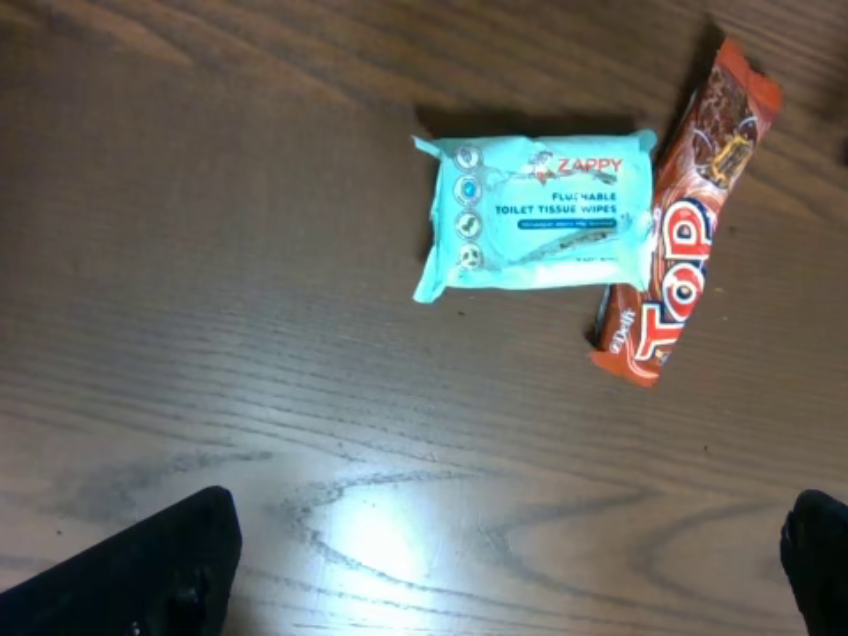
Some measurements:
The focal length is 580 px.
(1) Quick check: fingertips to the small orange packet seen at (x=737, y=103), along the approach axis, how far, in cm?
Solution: 23.8 cm
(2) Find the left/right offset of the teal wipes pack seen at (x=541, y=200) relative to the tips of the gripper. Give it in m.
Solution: right by 0.016 m
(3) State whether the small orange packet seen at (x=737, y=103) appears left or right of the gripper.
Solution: right
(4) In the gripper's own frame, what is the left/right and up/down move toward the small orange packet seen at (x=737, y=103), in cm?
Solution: right by 11.6 cm; up by 4.3 cm
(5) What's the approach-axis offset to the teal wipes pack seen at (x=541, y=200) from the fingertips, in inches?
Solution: 7.9 in
